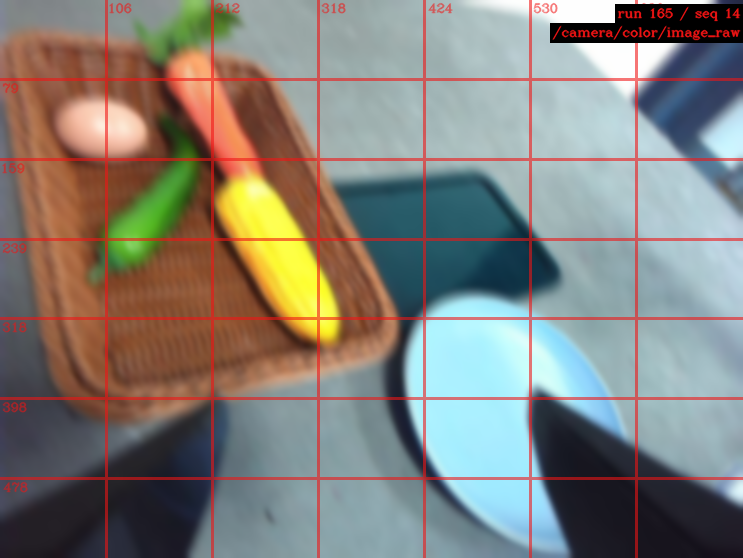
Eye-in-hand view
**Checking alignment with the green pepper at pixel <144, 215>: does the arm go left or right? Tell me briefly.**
Hmm, left.

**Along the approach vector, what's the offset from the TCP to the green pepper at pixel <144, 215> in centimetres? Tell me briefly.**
Roughly 22.6 centimetres ahead of the tips.

